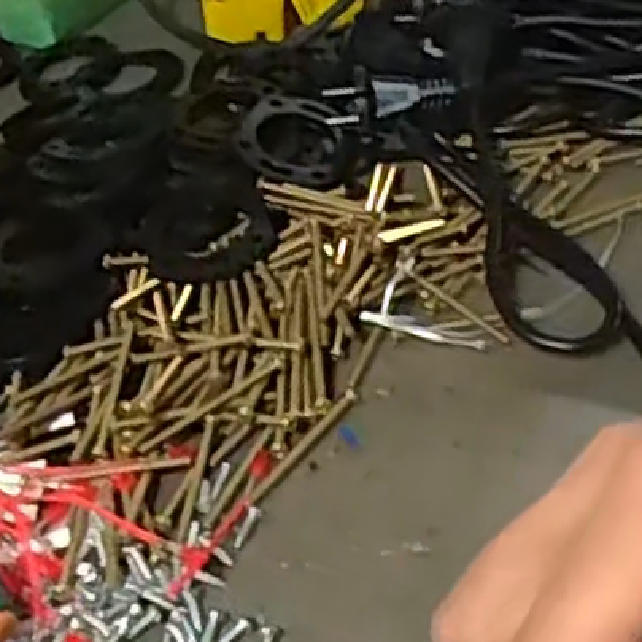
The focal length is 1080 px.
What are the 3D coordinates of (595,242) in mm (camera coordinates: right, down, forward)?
(108, -31, 418)

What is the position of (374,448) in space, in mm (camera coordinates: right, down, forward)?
(18, 43, 363)

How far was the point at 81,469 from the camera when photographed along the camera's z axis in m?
0.368

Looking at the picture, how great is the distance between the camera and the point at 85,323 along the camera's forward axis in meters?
0.424

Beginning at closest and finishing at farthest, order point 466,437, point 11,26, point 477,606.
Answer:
1. point 477,606
2. point 466,437
3. point 11,26

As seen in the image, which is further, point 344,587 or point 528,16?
point 528,16

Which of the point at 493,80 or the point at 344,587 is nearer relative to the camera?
the point at 344,587

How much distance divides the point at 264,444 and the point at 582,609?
0.643ft

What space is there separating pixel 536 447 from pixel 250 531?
9.6 cm

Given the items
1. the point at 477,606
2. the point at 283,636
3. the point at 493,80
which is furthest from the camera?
the point at 493,80

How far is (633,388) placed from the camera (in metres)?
0.361

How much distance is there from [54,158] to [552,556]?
1.183ft

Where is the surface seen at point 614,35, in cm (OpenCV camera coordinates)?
(13.2, -12.8, 48.2)

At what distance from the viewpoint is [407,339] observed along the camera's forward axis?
0.398 m

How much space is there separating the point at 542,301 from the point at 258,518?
0.449ft

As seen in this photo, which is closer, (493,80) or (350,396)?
(350,396)

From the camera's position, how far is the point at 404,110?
1.543 feet

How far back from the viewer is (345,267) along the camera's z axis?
16.17 inches

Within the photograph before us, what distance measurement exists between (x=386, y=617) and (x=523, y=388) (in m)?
0.100

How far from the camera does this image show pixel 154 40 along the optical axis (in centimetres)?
59.5

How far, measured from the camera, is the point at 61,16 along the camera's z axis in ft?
1.985

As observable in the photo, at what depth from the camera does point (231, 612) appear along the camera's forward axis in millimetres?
322

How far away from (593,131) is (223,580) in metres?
0.260
